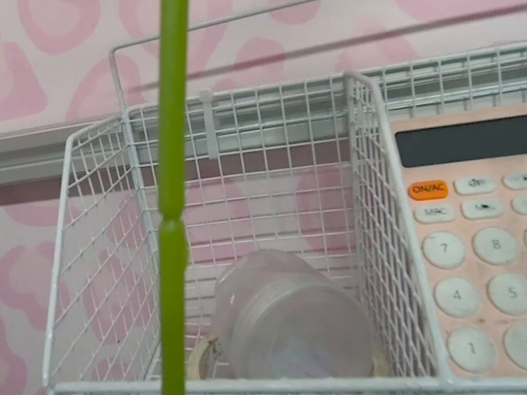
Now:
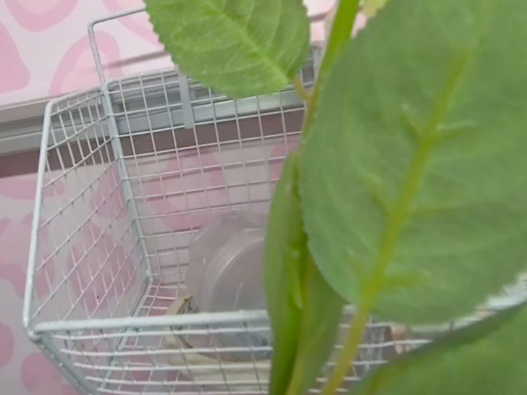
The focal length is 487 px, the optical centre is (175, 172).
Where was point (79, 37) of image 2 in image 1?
[99, 61]
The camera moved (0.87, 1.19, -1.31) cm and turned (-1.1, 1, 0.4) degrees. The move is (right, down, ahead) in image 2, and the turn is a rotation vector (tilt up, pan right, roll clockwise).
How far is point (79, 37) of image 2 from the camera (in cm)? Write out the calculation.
Match in image 1: (99, 61)
Lens distortion: small, but non-square pixels can throw off triangulation
Depth ≈ 33.8 cm
